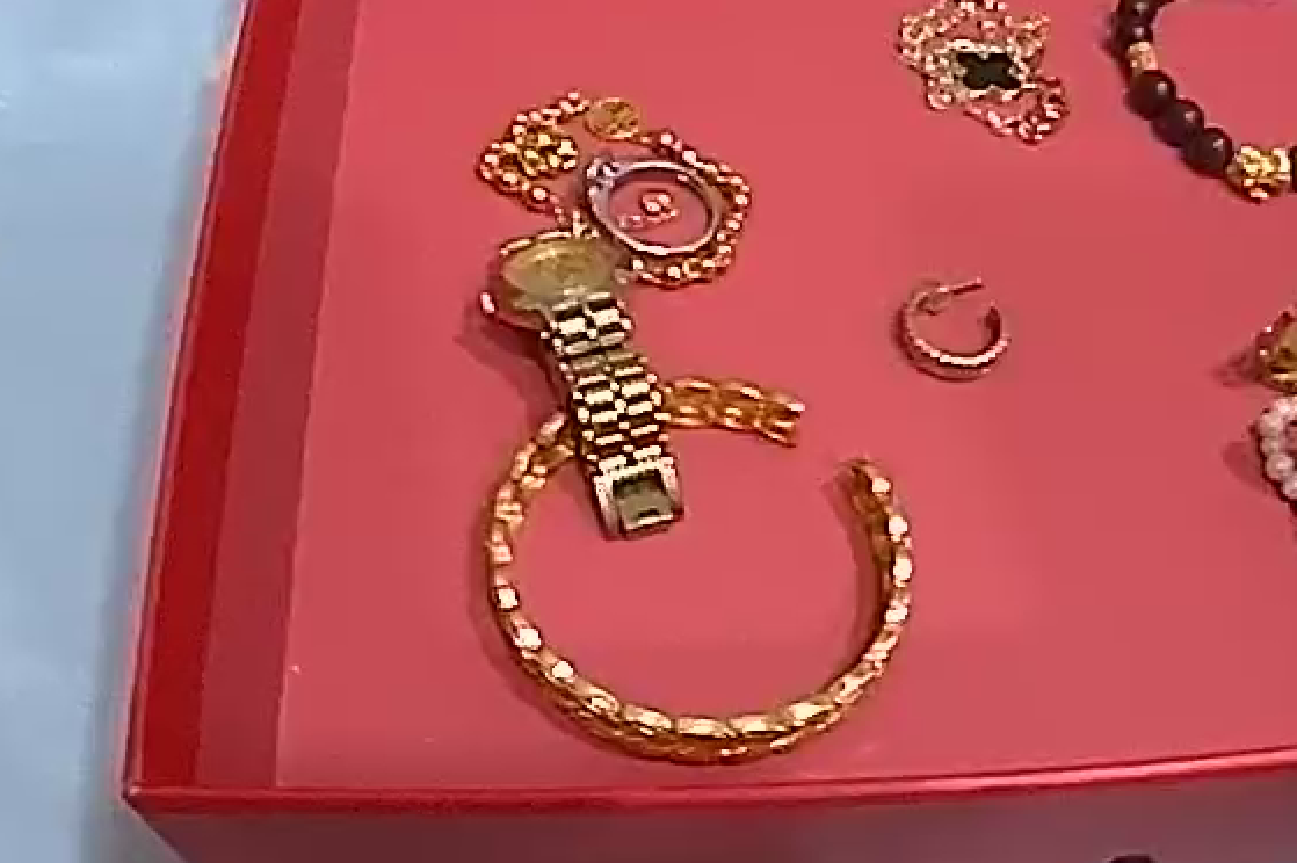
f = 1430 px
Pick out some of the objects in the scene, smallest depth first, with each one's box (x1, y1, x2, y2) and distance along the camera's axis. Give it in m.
- gold bangle: [480, 378, 914, 763], 0.182 m
- gold wristwatch: [490, 227, 682, 538], 0.212 m

